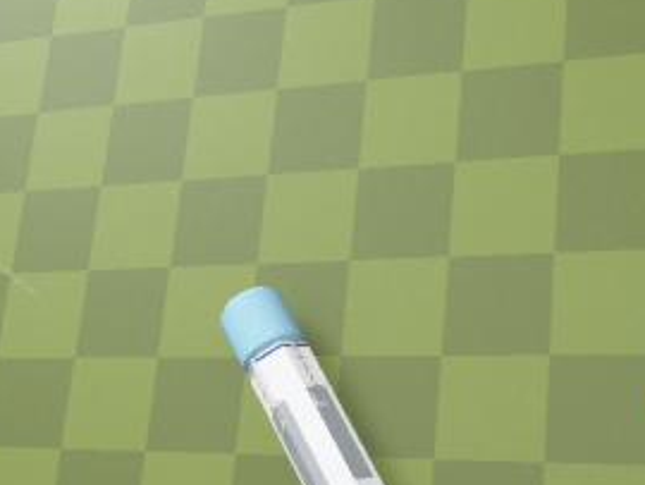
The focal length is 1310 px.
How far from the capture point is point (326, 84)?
21.5 centimetres

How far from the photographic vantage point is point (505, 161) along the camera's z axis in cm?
19.9

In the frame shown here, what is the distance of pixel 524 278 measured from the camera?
7.53 inches

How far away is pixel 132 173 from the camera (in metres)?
0.221
